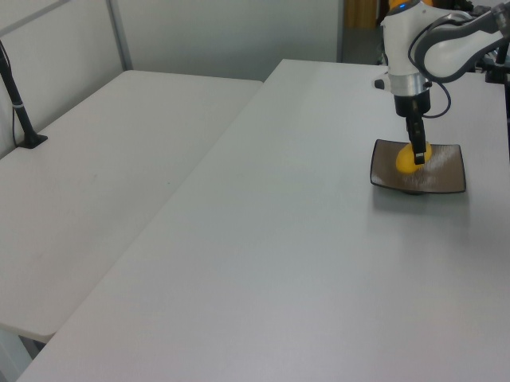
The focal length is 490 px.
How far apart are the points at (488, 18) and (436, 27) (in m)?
0.10
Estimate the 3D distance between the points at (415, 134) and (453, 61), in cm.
21.4
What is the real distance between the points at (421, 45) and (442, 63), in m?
0.06
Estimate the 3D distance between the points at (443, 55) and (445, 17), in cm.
11.9
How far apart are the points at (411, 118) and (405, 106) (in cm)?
3.2
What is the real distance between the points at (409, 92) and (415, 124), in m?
0.08
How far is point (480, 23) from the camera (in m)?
0.84
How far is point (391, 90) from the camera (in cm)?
107.3
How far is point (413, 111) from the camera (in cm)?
106.7
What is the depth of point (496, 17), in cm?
83.0
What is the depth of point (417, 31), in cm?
97.0
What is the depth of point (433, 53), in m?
0.89
